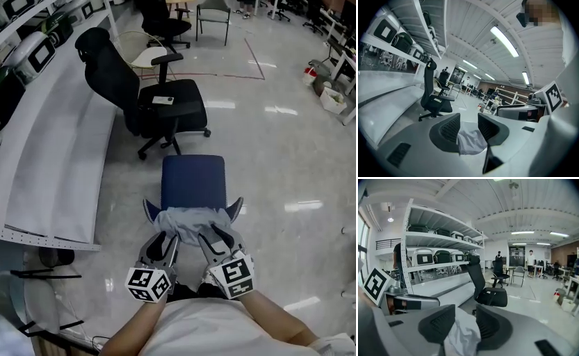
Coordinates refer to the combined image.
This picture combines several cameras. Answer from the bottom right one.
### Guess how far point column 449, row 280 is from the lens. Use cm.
Estimated at 121.9 centimetres.

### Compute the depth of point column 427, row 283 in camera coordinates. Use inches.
Depth: 40.3 inches.

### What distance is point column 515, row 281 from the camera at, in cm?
Around 242.0 centimetres.

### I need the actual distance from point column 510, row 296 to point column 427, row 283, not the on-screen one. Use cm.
Roughly 210.9 centimetres.

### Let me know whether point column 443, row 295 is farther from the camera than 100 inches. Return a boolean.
false

